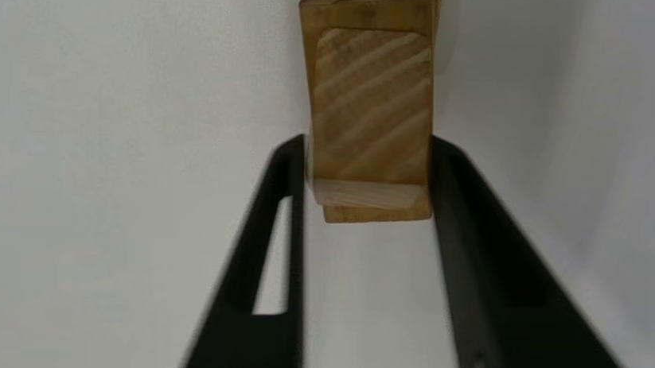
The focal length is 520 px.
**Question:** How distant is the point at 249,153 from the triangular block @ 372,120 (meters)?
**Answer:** 0.086

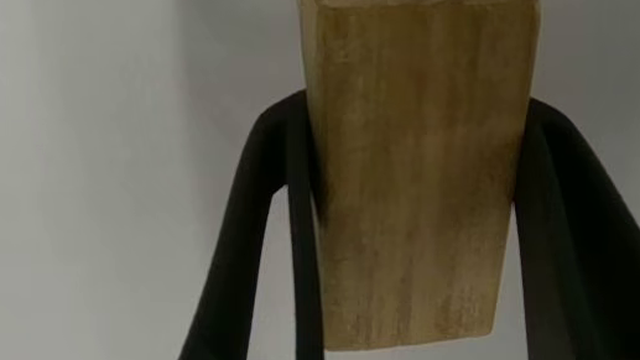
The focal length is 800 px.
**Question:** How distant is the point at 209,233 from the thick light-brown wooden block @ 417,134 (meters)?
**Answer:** 0.069

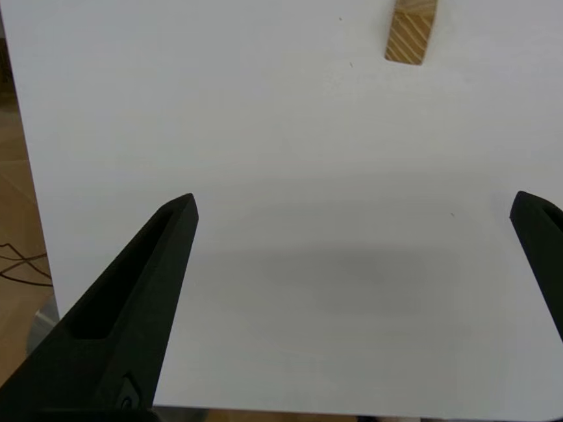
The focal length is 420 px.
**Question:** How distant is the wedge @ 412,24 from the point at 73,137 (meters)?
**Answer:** 0.257

